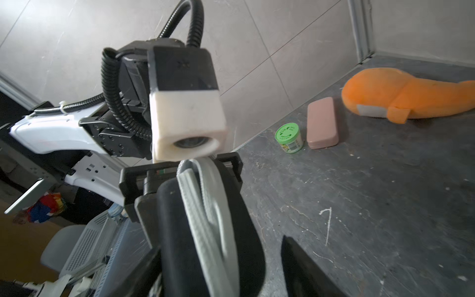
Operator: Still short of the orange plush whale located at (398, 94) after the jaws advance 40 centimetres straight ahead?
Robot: No.
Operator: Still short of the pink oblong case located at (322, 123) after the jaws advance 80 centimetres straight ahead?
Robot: No.
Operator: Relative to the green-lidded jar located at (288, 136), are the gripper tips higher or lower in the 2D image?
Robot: In the 2D image, the gripper tips appear lower than the green-lidded jar located at (288, 136).
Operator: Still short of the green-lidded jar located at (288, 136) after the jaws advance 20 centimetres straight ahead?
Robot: Yes.
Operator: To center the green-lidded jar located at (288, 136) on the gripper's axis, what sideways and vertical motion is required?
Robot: The alignment correction needed for the green-lidded jar located at (288, 136) in the gripper's own frame is 15.9 centimetres right and 8.5 centimetres down.
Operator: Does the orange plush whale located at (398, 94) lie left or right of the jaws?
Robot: Looks like right.
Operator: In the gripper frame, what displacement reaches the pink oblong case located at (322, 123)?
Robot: Measured from the fingertips in the gripper frame, the pink oblong case located at (322, 123) lies 24.3 centimetres right, 5.1 centimetres down and 35.9 centimetres forward.
